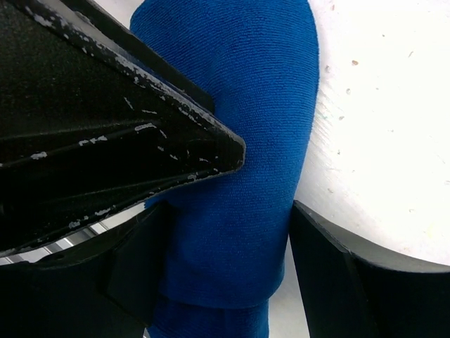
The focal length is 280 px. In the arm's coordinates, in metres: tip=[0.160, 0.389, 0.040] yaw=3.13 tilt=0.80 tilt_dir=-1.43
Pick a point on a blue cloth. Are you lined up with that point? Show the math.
Blue cloth: pixel (249, 52)
Spot straight below the gripper: (228, 206)
Gap right in the image ~ 0.013 m
Gap up in the image ~ 0.072 m
Image right, in the arm's axes = (cos(yaw), sin(yaw)) = (cos(3.13), sin(3.13)) = (-1.000, 0.012)
Image up, in the arm's axes = (-sin(yaw), cos(yaw)) = (-0.012, -1.000)
Move = gap right * image right + gap up * image up = 0.013 * (-1.000, 0.012) + 0.072 * (-0.012, -1.000) = (-0.014, -0.072) m
New position = tip + move = (0.160, 0.389) + (-0.014, -0.072) = (0.146, 0.317) m
Length of the move = sqrt((-0.014)**2 + (-0.072)**2) = 0.073 m
Lined up (within 0.02 m)? 0.073 >= 0.02, so no
